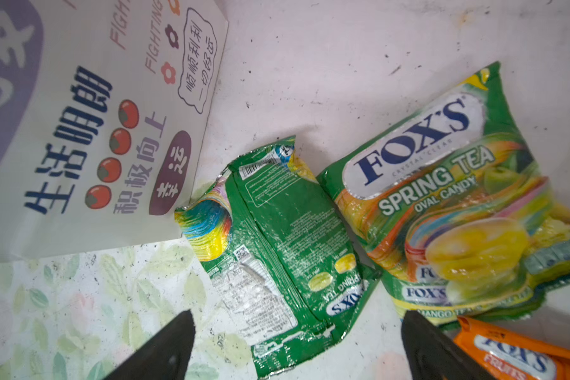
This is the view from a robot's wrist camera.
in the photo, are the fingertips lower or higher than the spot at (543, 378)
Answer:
Higher.
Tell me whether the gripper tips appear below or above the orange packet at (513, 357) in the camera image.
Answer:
Above.
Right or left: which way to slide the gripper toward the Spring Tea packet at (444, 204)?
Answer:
Right.
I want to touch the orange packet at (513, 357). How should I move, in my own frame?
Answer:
130 mm right / 50 mm down / 14 mm forward.
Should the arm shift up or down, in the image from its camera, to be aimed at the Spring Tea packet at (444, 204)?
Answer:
Up.
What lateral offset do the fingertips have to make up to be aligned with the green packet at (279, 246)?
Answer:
15 mm left.
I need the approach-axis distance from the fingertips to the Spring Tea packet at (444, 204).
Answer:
54 mm.
